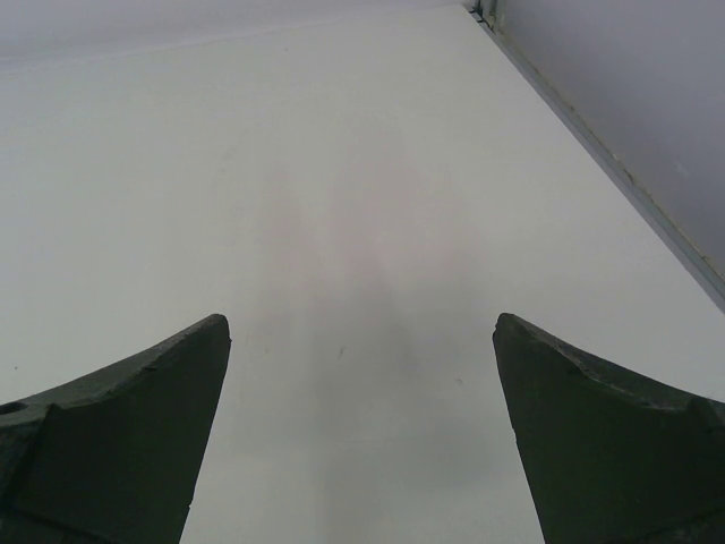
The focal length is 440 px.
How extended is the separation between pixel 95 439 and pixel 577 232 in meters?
0.322

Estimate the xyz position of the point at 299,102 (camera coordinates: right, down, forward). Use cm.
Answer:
(-6.7, -16.9, 44.2)

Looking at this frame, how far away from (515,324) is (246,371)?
187 millimetres

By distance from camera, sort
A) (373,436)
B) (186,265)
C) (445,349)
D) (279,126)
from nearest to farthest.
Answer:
(373,436)
(445,349)
(186,265)
(279,126)

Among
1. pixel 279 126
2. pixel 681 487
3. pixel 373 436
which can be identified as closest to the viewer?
pixel 681 487

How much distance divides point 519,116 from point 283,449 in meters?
0.350

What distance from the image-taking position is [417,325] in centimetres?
28.2

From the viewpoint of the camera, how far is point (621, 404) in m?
0.077

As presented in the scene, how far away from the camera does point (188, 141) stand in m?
0.413

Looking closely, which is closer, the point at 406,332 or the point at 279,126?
the point at 406,332

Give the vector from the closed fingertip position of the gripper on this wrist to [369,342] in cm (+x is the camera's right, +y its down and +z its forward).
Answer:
(0.4, 2.8, 12.7)

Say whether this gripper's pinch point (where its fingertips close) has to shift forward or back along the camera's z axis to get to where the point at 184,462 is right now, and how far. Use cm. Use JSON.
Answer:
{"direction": "back", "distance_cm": 3.9}

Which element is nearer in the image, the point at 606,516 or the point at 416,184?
the point at 606,516

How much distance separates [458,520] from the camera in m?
0.216

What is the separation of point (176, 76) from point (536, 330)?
50.3 centimetres

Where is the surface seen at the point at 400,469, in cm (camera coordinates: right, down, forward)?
(1.8, 10.4, 23.1)

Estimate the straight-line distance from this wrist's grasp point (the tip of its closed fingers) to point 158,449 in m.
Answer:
0.072

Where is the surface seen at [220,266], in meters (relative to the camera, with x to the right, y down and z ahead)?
(-0.105, -0.003, 0.320)

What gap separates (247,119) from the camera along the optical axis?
0.429 metres

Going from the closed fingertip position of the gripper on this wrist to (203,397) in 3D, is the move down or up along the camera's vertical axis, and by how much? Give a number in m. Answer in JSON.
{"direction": "down", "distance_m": 0.018}

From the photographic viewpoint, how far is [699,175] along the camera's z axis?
0.342 m

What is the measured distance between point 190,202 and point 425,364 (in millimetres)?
233

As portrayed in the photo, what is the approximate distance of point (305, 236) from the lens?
33.3 cm

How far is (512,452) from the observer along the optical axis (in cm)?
23.3

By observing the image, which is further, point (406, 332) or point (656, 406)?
point (406, 332)

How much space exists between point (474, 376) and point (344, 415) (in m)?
0.079

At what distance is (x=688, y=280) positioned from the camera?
291mm
